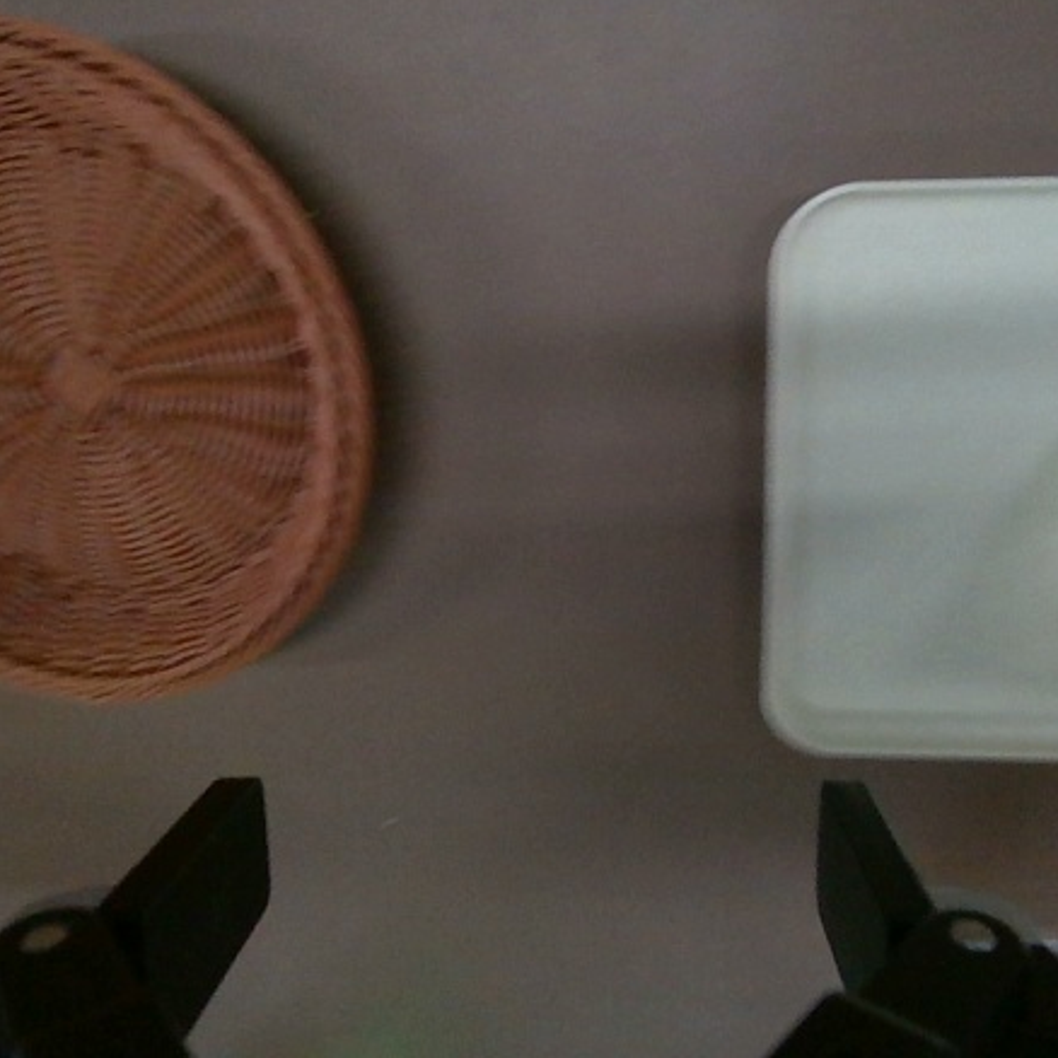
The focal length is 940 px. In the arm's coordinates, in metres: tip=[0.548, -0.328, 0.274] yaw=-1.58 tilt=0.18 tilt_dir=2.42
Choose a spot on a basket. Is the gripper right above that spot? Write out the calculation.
Basket: at (107, 392)
Where the gripper would land: (660, 427)
Gap right in the image: about -0.255 m
Gap up in the image: about 0.017 m
Image right, in the arm's axes = (cos(yaw), sin(yaw)) = (cos(-1.58), sin(-1.58)) = (-0.009, -1.000)
Image up, in the arm's axes = (-sin(yaw), cos(yaw)) = (1.000, -0.009)
Move = gap right * image right + gap up * image up = -0.255 * (-0.009, -1.000) + 0.017 * (1.000, -0.009) = (0.019, 0.255) m
Target = tip + move = (0.548, -0.328) + (0.019, 0.255) = (0.567, -0.073) m
Distance to move = sqrt(0.019^2 + 0.255^2) = 0.256 m
Lined up (within 0.02 m)? 0.256 >= 0.02, so no
